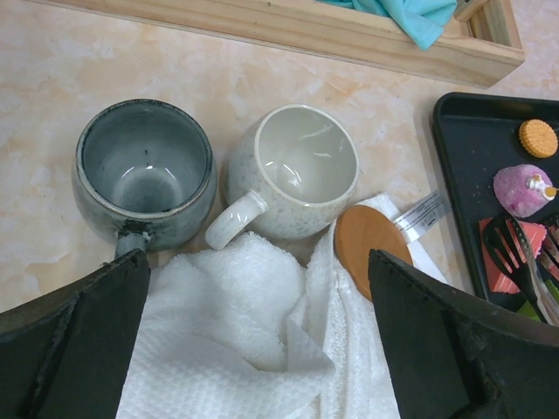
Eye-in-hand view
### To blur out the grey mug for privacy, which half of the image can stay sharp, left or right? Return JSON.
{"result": "right"}

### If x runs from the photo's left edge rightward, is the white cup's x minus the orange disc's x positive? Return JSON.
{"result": "no"}

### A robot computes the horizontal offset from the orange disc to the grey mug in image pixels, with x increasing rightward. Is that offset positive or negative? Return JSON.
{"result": "negative"}

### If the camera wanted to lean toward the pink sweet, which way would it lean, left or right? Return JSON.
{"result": "right"}

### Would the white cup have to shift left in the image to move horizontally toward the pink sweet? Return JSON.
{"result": "no"}

